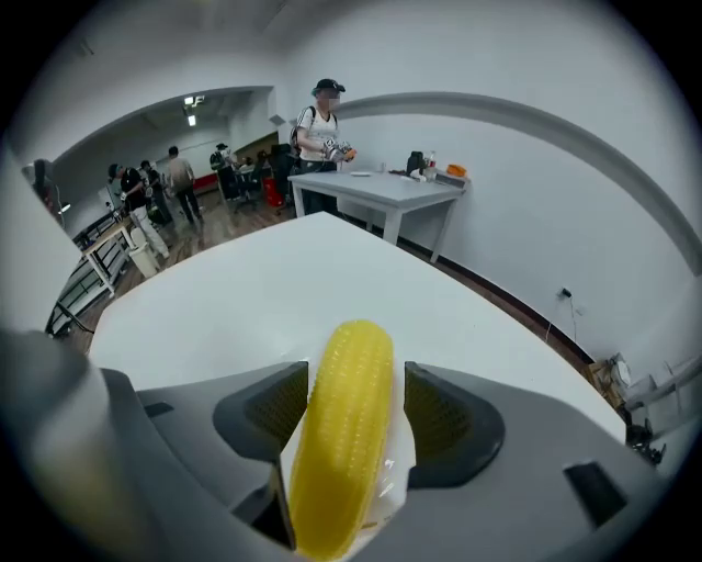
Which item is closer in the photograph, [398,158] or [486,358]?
[486,358]

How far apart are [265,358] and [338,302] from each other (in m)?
0.107

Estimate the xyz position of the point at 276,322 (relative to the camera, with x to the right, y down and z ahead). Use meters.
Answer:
(-0.090, 0.050, 0.186)

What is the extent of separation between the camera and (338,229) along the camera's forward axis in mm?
367

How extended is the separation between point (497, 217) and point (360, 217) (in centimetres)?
149.6

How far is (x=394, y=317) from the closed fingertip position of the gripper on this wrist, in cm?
10.5

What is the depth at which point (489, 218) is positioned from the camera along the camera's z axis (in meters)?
1.064

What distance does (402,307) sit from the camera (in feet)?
0.674

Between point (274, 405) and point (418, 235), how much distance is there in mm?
1752

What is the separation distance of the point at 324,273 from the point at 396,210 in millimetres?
520

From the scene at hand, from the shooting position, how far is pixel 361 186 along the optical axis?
774mm

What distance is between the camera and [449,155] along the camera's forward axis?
1.042 metres

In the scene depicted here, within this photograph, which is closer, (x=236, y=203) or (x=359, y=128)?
(x=359, y=128)

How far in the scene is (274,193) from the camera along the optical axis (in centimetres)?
258.7

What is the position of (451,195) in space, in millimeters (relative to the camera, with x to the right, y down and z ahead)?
(679, -583, 969)

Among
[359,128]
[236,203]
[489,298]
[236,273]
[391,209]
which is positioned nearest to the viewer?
[236,273]

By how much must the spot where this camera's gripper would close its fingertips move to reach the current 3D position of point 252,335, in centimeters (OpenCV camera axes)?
(-10.9, 1.0, 6.5)

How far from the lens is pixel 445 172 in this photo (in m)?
1.053

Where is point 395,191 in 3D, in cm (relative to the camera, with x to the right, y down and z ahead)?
(20.4, -42.3, 71.8)

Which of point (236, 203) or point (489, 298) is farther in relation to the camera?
point (236, 203)

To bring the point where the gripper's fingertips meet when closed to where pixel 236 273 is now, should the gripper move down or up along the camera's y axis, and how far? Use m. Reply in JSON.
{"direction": "up", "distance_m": 0.065}

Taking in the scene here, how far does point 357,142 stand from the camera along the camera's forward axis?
1.550 meters

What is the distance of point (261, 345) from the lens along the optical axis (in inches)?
6.41

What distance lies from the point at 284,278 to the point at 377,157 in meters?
1.841

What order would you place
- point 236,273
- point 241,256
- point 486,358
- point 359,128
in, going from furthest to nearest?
point 359,128 → point 241,256 → point 236,273 → point 486,358

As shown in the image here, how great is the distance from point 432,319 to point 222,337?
0.849ft

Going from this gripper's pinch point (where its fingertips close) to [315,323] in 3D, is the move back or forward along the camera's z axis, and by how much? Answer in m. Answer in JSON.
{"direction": "forward", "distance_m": 0.081}
